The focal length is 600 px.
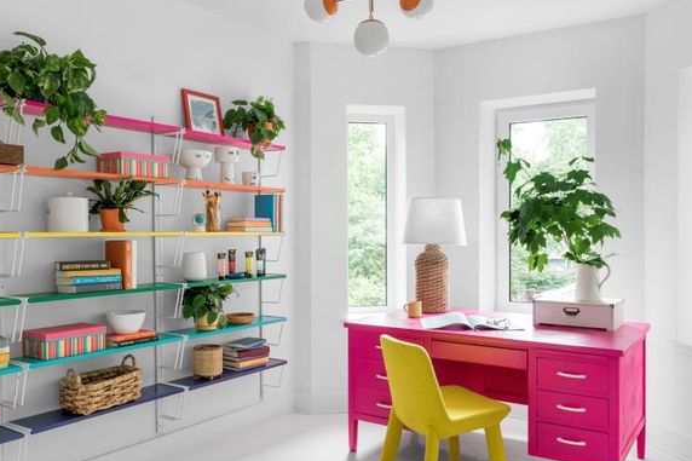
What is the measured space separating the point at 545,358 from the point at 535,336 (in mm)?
151

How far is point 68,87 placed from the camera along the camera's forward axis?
2446mm

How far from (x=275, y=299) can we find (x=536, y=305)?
5.44 ft

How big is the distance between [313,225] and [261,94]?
2.90 feet

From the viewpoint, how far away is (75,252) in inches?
111

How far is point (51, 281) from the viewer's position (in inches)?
108

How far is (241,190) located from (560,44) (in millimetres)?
2139

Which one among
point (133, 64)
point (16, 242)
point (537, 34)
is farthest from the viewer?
point (537, 34)

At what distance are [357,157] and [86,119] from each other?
201 centimetres

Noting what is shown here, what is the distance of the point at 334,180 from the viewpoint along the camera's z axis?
4.00 m

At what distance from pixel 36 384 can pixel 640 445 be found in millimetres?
2947

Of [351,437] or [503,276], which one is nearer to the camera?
[351,437]

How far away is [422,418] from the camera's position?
2.44 m

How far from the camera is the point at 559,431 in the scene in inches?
102

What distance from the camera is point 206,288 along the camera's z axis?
3.22 metres

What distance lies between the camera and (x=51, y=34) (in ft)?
9.04

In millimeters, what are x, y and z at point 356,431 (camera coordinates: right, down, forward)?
(57, 1087, 3229)

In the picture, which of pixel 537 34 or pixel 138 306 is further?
pixel 537 34

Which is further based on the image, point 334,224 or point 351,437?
point 334,224

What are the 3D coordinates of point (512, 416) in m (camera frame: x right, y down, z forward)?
(1.07, 1.20, 3.80)

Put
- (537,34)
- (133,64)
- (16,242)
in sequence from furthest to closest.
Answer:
(537,34), (133,64), (16,242)

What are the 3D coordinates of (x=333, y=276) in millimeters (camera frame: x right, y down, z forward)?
(-82, 305, 3979)

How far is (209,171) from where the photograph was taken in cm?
348
